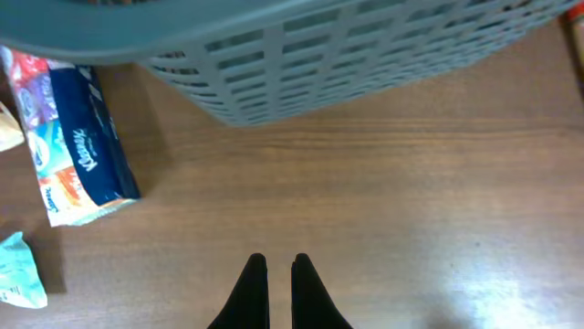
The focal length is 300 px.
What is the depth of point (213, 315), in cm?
33.6
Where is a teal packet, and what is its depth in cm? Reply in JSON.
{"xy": [23, 293], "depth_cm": 31.3}
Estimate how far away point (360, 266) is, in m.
0.349
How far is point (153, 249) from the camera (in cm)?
34.5
